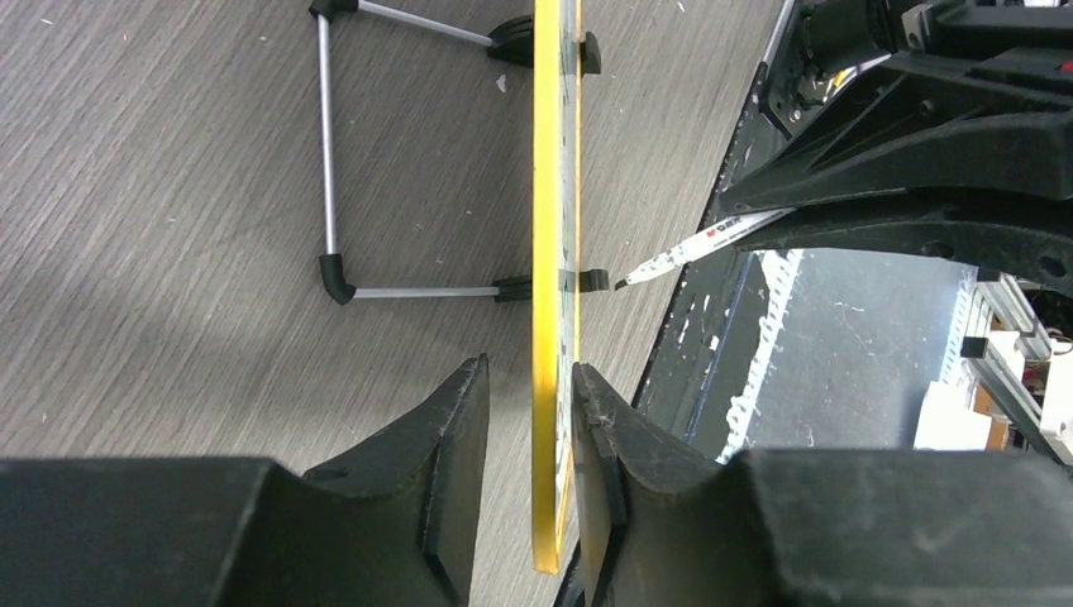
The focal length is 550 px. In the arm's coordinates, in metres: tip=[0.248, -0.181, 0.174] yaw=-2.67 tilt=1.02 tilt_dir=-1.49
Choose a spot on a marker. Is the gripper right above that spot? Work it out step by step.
Marker: at (739, 226)
Spot straight below the gripper: (366, 350)
Offset right in the image ≈ 0.115 m
Offset up in the image ≈ 0.055 m
Image right, in the arm's axes = (cos(yaw), sin(yaw)) = (cos(-2.67), sin(-2.67)) = (-0.891, -0.454)
Image up, in the arm's axes = (-sin(yaw), cos(yaw)) = (0.454, -0.891)
Move = offset right · image right + offset up · image up = 0.115 · (-0.891, -0.454) + 0.055 · (0.454, -0.891) = (-0.077, -0.101) m
New position = tip + move = (0.248, -0.181) + (-0.077, -0.101) = (0.171, -0.282) m
Length of the move = √((-0.077)² + (-0.101)²) = 0.127 m
Lined up (within 0.02 m)? 0.127 ≥ 0.02, so no
